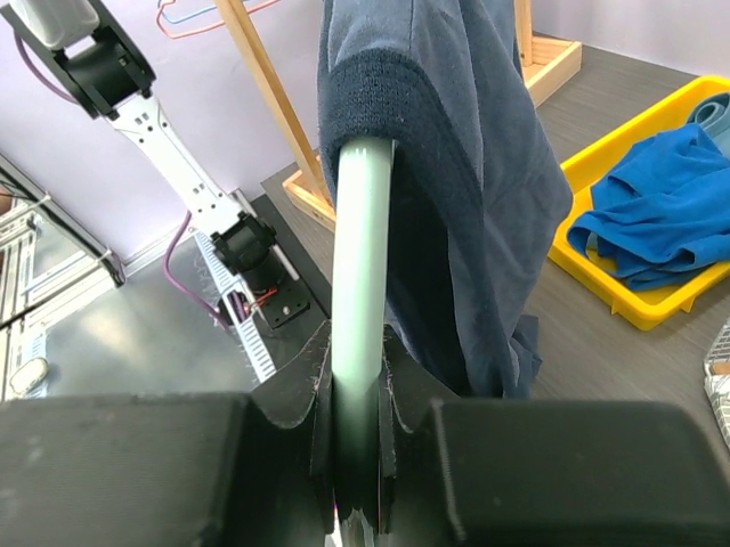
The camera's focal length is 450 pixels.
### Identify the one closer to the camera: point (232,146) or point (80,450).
Pretty sure it's point (80,450).

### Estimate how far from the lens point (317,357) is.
Approximately 10.4 cm.

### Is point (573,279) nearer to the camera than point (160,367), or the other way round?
Point (573,279), it seems.

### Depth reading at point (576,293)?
Around 55.9 cm.

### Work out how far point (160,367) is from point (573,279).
Somewhere around 62.9 cm.

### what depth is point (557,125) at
I'd say 77.1 cm.

